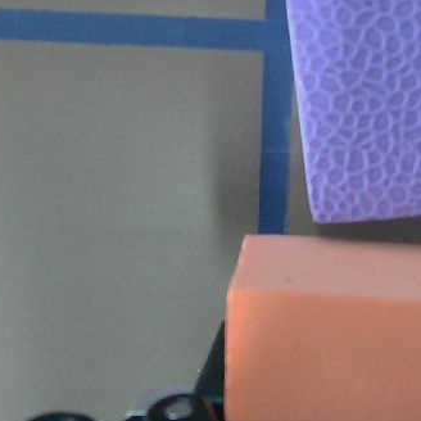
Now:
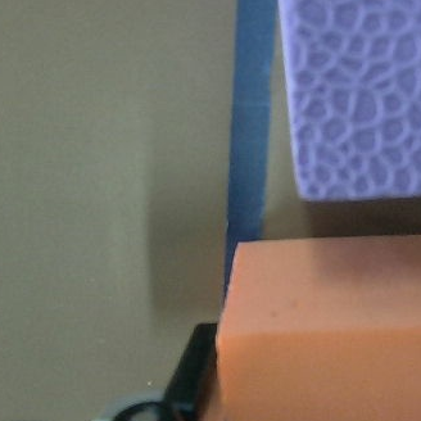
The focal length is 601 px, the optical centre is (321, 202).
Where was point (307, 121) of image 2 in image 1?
[317, 171]
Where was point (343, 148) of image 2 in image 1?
[342, 188]
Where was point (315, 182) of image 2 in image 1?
[323, 211]
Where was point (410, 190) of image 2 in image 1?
[388, 215]
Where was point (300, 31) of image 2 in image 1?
[312, 113]
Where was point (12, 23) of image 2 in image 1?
[95, 96]
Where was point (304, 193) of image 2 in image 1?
[316, 218]
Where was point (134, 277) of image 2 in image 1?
[187, 286]
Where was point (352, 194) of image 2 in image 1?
[349, 219]
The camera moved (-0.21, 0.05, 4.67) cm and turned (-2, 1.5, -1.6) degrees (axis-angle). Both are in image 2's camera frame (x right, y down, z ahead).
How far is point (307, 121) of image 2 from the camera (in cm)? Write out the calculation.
In image 1: (317, 171)
Lens distortion: small
Without the rotation = (317, 171) rotated by (2, -1.5, 1.6) degrees = (302, 150)
Disparity in y = 150 − 121 = 29 px
Pixels from centre = 150 − 202 = -52 px
Depth = (focal length × move down − pixels from centre × move ahead) ÷ disparity = (601 × 0.05 − (-52) × 4.67) ÷ 29 = (30.05 − (-242.84)) ÷ 29 = 272.89 ÷ 29 = 9.4 cm
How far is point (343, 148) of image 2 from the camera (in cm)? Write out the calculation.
In image 1: (342, 188)
Lens distortion: small
Without the rotation = (342, 188) rotated by (2, -1.5, 1.6) degrees = (327, 167)
Disparity in y = 167 − 148 = 19 px
Pixels from centre = 167 − 202 = -35 px
Depth = (focal length × move down − pixels from centre × move ahead) ÷ disparity = (601 × 0.05 − (-35) × 4.67) ÷ 19 = (30.05 − (-163.45)) ÷ 19 = 193.5 ÷ 19 = 10.2 cm
